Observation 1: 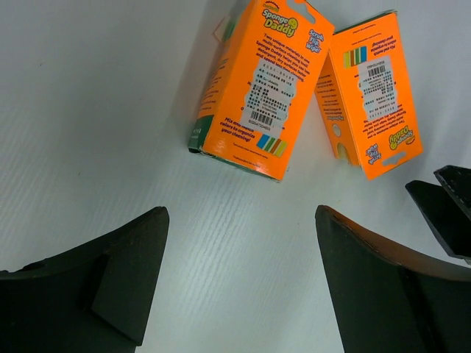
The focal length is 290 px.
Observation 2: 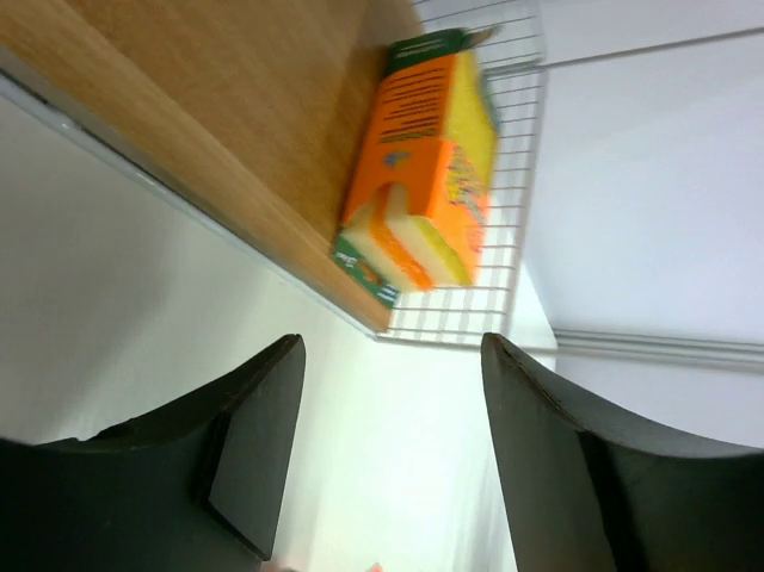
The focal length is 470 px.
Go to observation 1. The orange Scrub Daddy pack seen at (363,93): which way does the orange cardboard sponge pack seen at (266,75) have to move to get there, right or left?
right
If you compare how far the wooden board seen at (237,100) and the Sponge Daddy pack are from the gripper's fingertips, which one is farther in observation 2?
the wooden board
